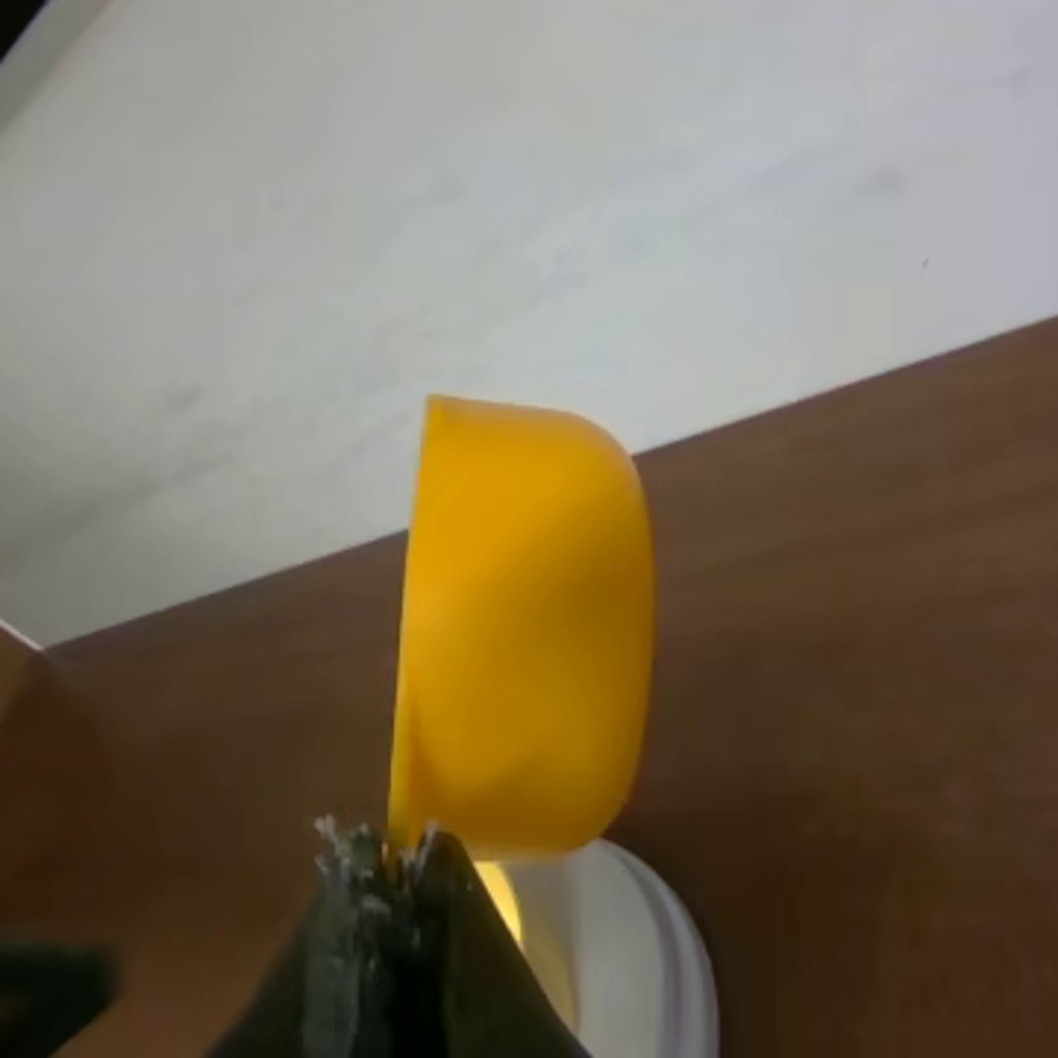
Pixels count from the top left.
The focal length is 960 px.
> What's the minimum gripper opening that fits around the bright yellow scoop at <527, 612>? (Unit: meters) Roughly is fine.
approximately 0.03 metres
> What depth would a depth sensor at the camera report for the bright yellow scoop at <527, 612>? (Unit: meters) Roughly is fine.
approximately 0.11 metres
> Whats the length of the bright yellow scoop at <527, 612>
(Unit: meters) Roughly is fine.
approximately 0.05 metres
